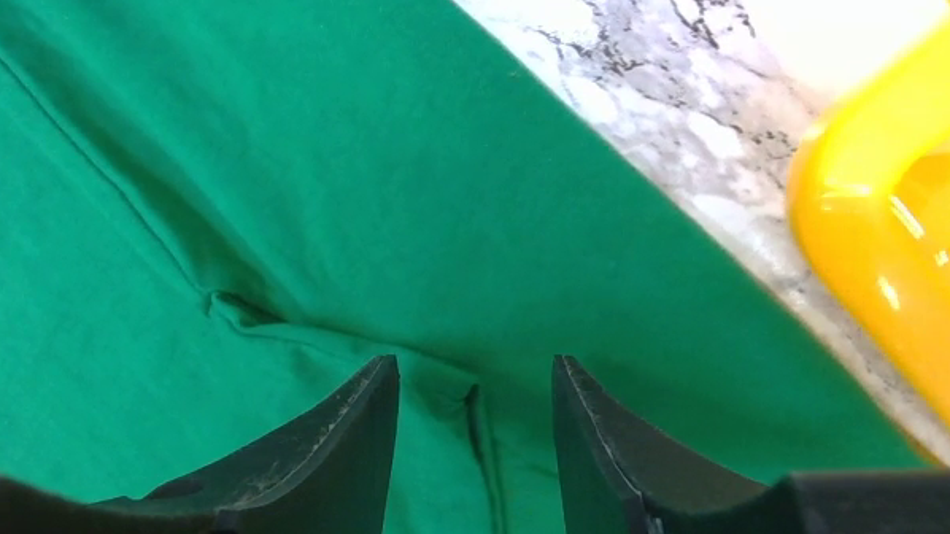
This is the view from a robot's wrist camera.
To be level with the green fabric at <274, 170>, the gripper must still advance 2.3in.
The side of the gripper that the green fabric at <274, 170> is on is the left.
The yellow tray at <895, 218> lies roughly 3.7in from the fingertips.
